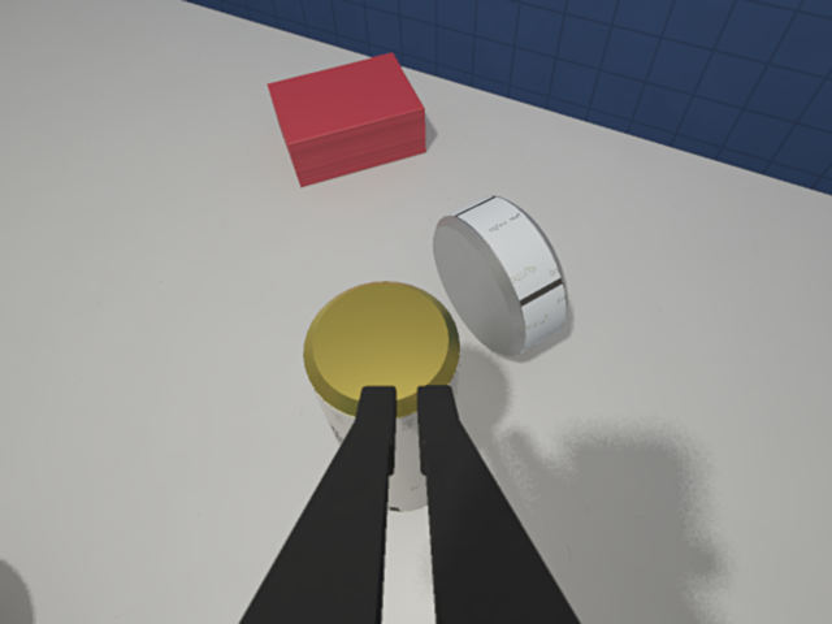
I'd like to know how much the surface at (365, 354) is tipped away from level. 0 deg
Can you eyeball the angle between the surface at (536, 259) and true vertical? 59 deg
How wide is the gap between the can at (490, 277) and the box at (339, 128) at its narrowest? 10.7cm
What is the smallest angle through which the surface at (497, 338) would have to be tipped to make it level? 90 deg
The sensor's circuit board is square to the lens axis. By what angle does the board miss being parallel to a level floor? 32 deg
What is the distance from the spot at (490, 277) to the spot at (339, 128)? 17.8cm
